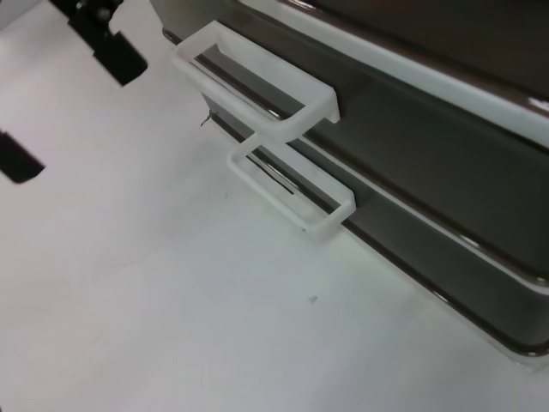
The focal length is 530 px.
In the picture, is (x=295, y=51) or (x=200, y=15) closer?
(x=295, y=51)

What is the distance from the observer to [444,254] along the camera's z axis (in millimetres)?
276

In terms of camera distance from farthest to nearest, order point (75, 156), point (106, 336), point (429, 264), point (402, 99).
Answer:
point (75, 156) > point (106, 336) > point (429, 264) > point (402, 99)

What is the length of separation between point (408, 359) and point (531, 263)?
0.132 metres

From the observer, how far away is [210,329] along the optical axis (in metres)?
0.368

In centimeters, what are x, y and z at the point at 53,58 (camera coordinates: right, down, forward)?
(-24.0, -16.6, 62.4)

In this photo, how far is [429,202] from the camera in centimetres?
24.0

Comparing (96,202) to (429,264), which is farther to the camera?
(96,202)

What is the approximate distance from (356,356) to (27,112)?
0.435 meters

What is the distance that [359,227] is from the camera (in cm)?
35.7

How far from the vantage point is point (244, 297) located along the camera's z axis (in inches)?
14.69

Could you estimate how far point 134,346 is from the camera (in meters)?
0.377

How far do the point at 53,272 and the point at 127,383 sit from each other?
12.0cm

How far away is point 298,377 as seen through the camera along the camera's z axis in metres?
0.335

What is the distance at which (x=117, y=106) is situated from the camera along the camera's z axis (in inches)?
21.03

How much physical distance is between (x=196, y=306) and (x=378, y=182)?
0.176 meters

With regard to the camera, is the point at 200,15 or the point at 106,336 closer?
the point at 200,15

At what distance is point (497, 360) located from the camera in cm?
30.9

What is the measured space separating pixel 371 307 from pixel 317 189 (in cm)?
8.8

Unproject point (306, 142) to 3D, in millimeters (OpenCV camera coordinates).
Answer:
(27, -34, 307)

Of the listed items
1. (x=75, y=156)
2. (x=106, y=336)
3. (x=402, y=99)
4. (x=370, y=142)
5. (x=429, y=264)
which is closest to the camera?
(x=402, y=99)

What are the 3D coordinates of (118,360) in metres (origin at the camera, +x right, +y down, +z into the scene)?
(-0.099, 0.111, 0.375)

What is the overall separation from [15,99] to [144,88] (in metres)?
0.162
